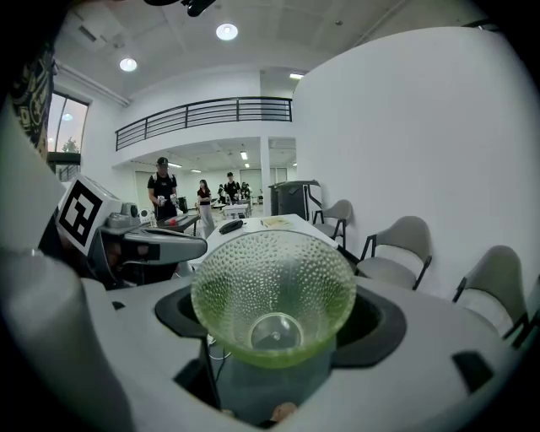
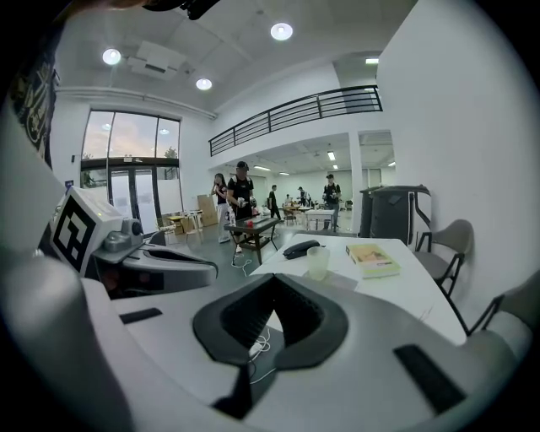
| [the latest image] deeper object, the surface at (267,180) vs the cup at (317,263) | The surface at (267,180) |
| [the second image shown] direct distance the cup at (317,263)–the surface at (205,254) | 8.7 ft |
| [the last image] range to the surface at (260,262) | 5.5 ft |
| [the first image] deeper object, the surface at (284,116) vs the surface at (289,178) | The surface at (289,178) |
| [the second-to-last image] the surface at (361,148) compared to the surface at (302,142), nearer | The surface at (361,148) |
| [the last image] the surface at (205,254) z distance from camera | 8.0 ft |
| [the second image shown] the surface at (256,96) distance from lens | 11.6 ft |
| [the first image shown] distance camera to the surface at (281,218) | 3.2 ft |
